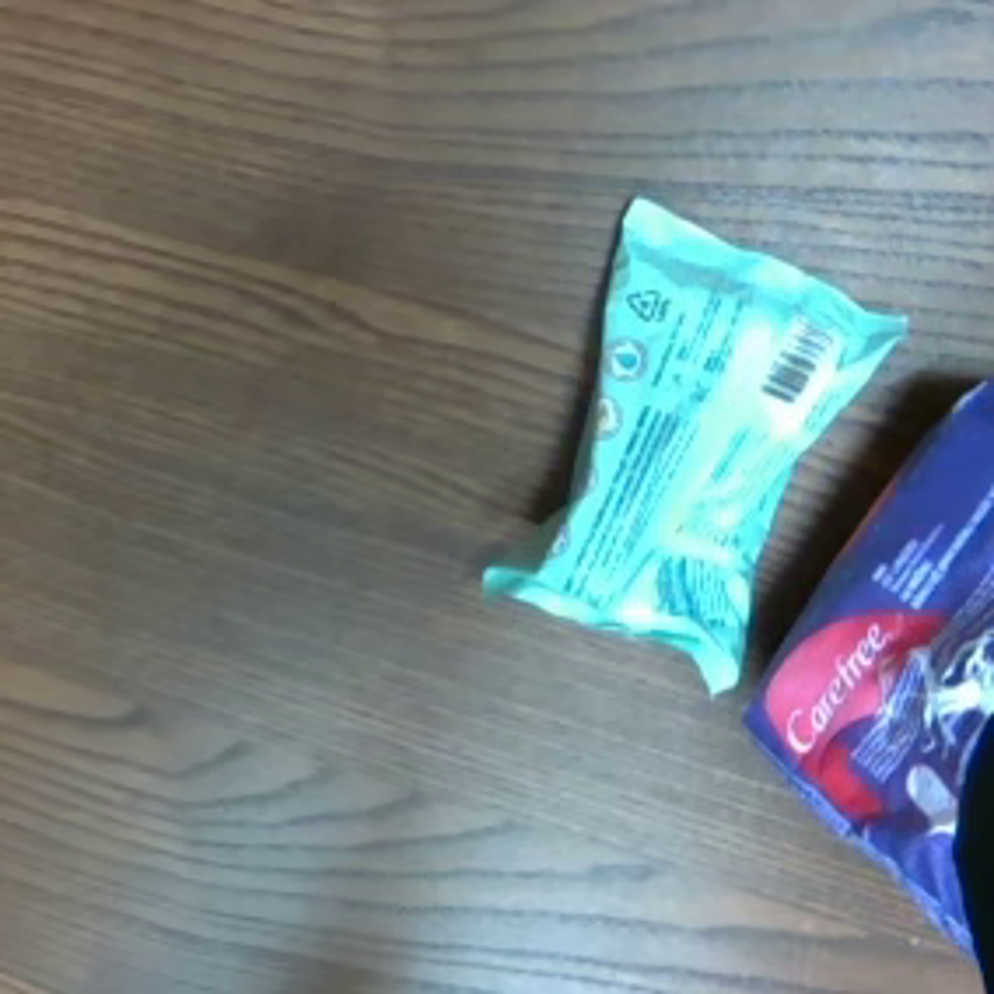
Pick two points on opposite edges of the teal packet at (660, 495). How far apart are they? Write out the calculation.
Actual size ≈ 12.2 cm
Opposite edges: (599, 629), (770, 257)
Size in pixels = √((770 − 599)² + (629 − 257)²) = 409 px
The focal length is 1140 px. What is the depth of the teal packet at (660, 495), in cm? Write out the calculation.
Depth = focal length × actual size / size in pixels = 1140 × 12.2 / 409 = 34.0 cm
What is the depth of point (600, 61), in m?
0.348
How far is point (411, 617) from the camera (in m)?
0.380
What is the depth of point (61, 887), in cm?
41.8
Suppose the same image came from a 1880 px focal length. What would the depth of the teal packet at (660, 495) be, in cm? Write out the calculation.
Depth = focal length × actual size / size in pixels = 1880 × 12.2 / 409 = 56.1 cm
